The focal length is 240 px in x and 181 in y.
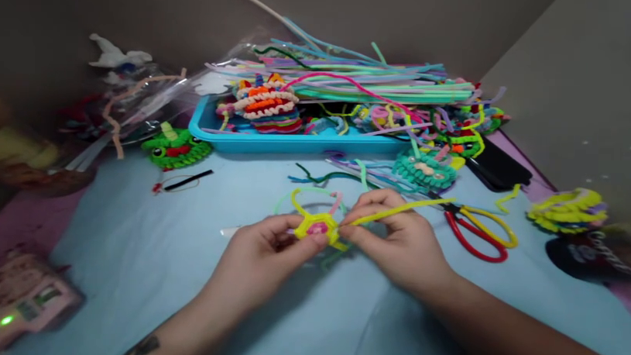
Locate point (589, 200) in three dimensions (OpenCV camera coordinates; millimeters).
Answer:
(360, 37, 327)

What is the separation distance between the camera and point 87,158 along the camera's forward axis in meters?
0.30

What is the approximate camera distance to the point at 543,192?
41.4cm

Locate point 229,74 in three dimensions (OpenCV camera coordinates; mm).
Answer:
(-152, -240, 391)

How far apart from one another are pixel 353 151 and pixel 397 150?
0.07 metres

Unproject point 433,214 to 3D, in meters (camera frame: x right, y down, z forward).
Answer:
(0.172, 0.067, 0.370)

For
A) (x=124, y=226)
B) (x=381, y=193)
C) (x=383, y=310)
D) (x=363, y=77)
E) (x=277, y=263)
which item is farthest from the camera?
(x=363, y=77)

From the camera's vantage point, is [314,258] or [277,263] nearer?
[277,263]

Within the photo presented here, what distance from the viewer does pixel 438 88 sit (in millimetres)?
354

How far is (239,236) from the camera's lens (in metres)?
0.24

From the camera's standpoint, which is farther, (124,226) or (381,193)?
(124,226)

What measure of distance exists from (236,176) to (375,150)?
0.22 m

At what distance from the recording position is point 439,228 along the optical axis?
0.36 m

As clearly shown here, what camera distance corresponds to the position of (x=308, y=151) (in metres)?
0.40

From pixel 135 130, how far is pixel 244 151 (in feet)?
0.57

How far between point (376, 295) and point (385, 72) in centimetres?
39.6

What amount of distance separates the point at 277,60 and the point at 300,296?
0.43 m

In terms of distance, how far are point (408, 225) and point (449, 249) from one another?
0.528 ft

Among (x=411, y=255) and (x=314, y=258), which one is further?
(x=314, y=258)

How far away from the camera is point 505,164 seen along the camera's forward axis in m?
0.41

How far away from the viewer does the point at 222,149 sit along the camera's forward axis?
39.5cm

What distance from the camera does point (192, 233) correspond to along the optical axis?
0.33 metres

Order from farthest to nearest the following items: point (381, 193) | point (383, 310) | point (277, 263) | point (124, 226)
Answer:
1. point (124, 226)
2. point (383, 310)
3. point (381, 193)
4. point (277, 263)
